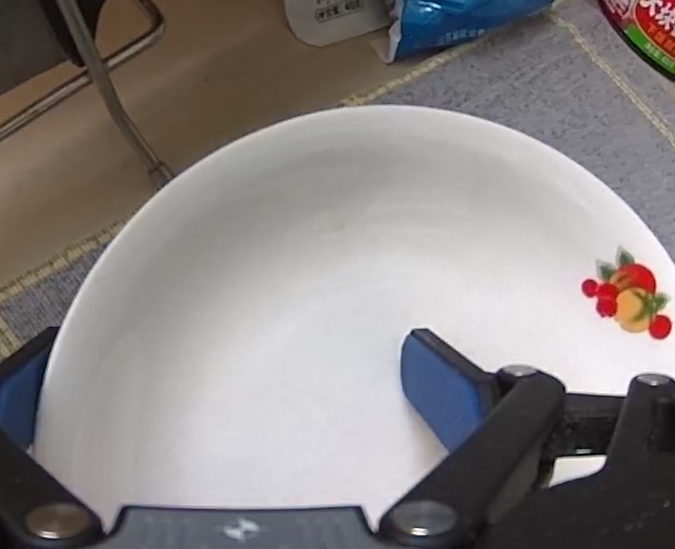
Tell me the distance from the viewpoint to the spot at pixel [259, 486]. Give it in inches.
Approximately 5.6 in.
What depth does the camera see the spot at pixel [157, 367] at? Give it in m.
About 0.137 m from the camera.
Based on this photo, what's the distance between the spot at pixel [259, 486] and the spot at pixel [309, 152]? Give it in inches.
About 3.2 in, straight-line.
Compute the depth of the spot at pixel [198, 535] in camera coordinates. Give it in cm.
It's roughly 6.1 cm from the lens.
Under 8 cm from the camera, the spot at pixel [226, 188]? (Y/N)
N.
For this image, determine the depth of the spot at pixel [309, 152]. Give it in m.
0.150 m from the camera.
